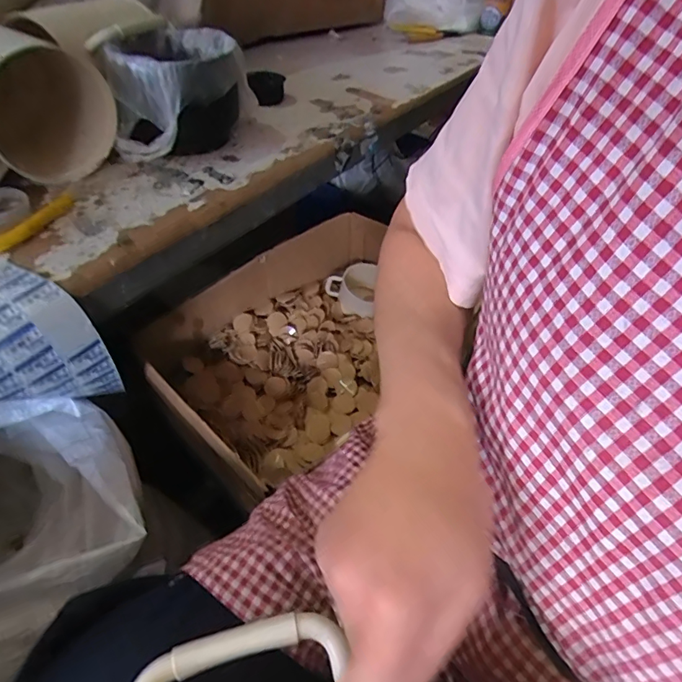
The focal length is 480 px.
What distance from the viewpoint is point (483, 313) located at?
0.29m

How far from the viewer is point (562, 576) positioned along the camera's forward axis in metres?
0.24

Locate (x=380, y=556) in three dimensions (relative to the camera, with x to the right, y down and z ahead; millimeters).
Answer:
(16, 90, 202)

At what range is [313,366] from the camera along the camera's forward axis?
70.7cm

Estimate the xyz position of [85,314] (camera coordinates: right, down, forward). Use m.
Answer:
(-0.227, -0.023, 0.430)

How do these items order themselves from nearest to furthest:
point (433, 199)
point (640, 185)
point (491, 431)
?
point (640, 185) → point (491, 431) → point (433, 199)

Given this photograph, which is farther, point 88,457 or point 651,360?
point 88,457

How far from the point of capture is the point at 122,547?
0.45 m

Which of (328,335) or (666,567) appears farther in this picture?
(328,335)

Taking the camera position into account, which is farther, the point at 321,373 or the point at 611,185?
the point at 321,373

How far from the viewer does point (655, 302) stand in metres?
0.18

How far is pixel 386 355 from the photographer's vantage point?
32.5 centimetres

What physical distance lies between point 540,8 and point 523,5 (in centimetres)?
3.2

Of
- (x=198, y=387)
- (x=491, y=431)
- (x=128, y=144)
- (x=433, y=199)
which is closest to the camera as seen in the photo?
(x=491, y=431)

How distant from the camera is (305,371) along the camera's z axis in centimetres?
70.4

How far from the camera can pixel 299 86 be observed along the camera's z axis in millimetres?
792

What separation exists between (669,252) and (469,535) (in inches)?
5.47

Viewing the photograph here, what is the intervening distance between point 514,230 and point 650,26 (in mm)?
92

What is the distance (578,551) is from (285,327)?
575 mm

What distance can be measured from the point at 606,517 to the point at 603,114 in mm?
168

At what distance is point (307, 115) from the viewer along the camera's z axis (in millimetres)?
790

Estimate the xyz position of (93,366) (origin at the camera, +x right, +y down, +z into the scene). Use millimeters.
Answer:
(-233, 24, 455)

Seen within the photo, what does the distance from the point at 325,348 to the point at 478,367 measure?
45.1 centimetres
